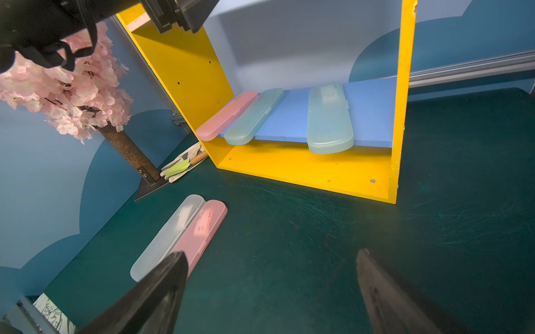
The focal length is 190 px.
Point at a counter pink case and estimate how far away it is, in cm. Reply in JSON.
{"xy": [220, 121], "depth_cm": 50.9}
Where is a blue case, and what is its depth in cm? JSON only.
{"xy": [246, 125], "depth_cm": 44.0}
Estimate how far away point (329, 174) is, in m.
0.456
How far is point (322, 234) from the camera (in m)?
0.368
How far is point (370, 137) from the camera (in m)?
0.306
